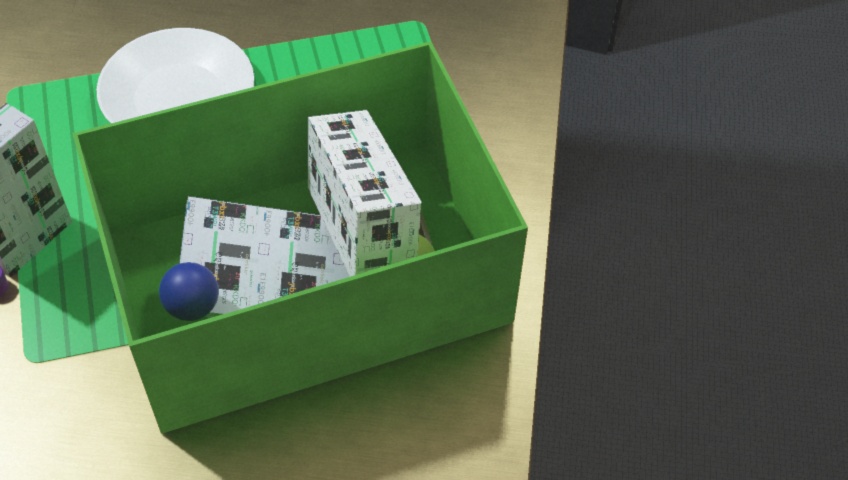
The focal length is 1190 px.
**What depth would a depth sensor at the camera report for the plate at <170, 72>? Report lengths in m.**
approximately 1.46 metres

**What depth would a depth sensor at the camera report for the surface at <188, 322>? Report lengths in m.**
approximately 1.25 metres

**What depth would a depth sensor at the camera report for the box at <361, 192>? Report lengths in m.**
approximately 1.14 metres

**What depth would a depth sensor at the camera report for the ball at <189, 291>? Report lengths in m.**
approximately 1.13 metres

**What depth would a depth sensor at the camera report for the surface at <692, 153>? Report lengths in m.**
approximately 2.40 metres

